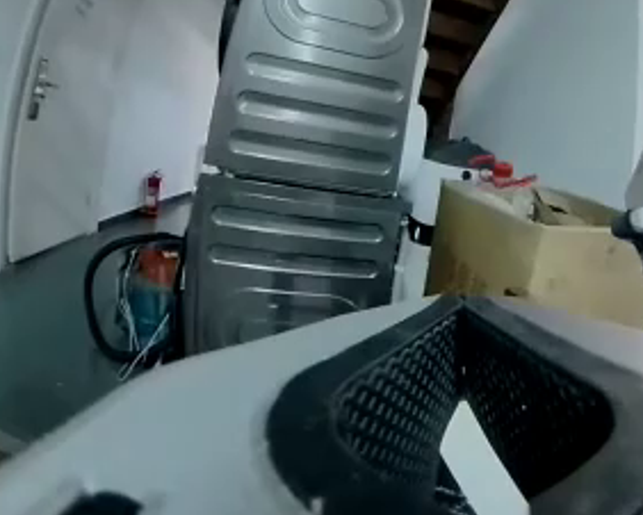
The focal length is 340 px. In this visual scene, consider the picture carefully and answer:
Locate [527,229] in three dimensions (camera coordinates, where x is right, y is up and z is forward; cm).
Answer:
(43.7, 3.8, 66.8)

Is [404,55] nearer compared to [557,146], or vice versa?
[404,55]

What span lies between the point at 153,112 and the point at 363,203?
3.102 metres

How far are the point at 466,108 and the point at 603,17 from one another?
1384 mm

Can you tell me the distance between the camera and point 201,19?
326.3 centimetres

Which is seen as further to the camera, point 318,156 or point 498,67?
point 498,67

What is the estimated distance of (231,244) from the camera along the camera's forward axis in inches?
35.20

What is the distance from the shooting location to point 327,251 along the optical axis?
2.971 ft

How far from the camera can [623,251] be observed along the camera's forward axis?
662 millimetres

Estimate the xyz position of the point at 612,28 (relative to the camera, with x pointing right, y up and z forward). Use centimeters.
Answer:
(107.6, 82.2, 77.9)

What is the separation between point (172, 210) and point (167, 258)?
2.434m

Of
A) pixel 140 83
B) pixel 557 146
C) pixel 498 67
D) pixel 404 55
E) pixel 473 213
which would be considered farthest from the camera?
pixel 140 83

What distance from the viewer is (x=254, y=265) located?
90.9cm

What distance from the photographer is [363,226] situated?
0.890m

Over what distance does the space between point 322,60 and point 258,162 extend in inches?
11.45

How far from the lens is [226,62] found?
765mm

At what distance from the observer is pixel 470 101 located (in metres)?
2.107

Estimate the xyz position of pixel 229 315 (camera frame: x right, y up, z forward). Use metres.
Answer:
(-0.229, -0.147, 0.946)

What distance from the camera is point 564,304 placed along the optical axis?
0.699 metres

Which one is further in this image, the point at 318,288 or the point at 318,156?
the point at 318,288

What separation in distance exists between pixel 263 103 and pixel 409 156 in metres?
0.396

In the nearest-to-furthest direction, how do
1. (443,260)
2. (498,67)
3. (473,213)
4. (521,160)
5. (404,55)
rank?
1. (404,55)
2. (473,213)
3. (443,260)
4. (521,160)
5. (498,67)

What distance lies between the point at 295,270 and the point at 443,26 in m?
1.779
